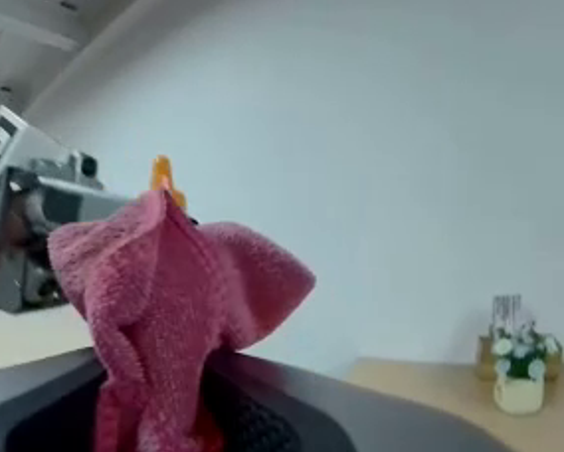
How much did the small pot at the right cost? The photo can't tell us what the pot cost.
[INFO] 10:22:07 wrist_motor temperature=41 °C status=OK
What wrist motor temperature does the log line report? The log line reports a wrist motor temperature of 41 °C.
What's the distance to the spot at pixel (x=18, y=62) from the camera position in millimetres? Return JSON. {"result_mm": 1899}
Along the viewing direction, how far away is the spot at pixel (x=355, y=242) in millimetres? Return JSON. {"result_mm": 1036}
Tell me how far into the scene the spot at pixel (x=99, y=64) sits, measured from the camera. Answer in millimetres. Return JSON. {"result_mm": 1672}
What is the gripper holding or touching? A pink towel-like cloth
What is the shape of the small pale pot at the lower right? It is rounded, like a small cup.
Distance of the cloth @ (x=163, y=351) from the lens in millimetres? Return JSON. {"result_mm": 83}
